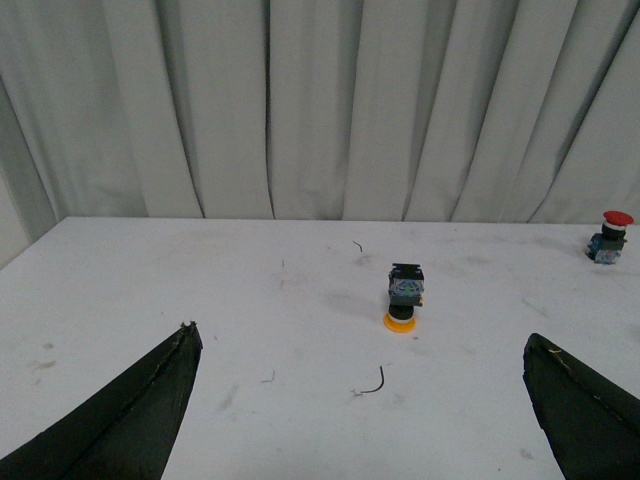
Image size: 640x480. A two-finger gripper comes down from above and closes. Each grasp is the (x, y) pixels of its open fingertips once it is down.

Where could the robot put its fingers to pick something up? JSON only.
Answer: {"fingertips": [[371, 287], [435, 296]]}

